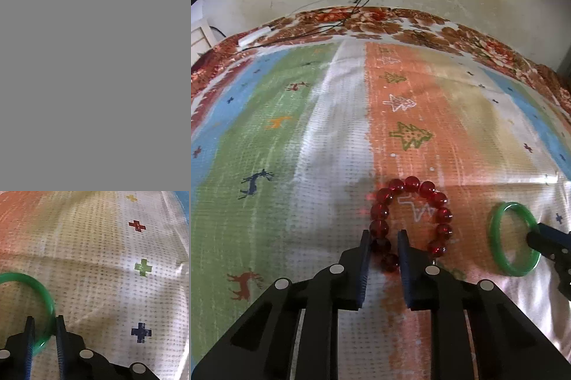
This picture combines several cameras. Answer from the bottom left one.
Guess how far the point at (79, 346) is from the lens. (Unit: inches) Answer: Roughly 3.5 in from the viewpoint.
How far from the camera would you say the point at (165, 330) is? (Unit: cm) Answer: It's 12.7 cm away.
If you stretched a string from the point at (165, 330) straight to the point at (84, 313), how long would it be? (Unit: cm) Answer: Around 6.8 cm, point to point.
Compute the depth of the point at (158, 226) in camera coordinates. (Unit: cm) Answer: Somewhere near 18.5 cm.
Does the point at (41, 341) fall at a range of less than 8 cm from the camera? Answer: no
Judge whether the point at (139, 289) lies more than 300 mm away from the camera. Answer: no
